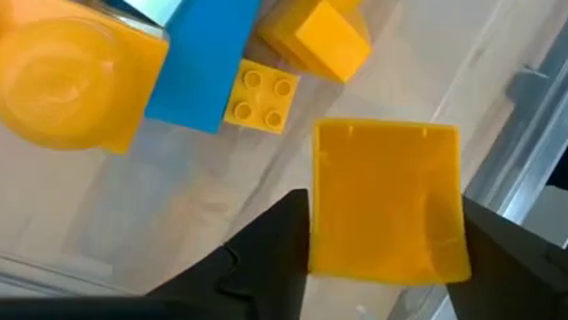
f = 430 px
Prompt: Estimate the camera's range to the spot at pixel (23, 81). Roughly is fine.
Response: 0.09 m

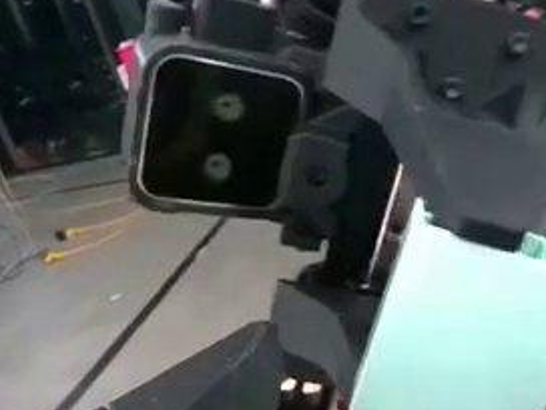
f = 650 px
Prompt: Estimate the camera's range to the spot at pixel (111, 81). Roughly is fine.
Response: 5.46 m

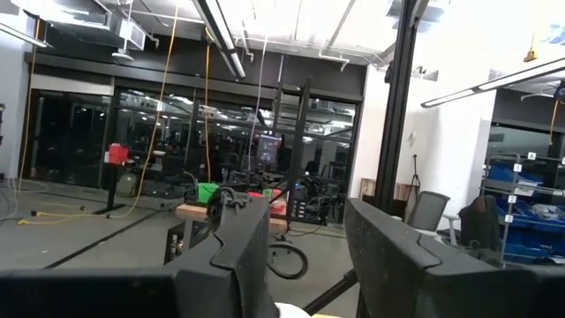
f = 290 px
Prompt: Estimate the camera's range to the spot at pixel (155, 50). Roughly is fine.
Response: 4.82 m

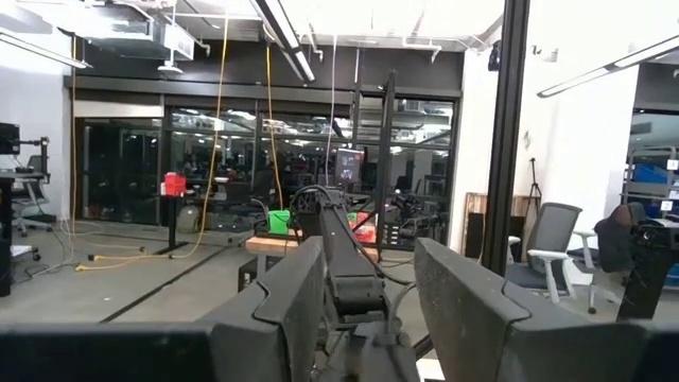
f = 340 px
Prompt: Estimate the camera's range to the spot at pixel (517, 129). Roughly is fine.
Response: 0.63 m

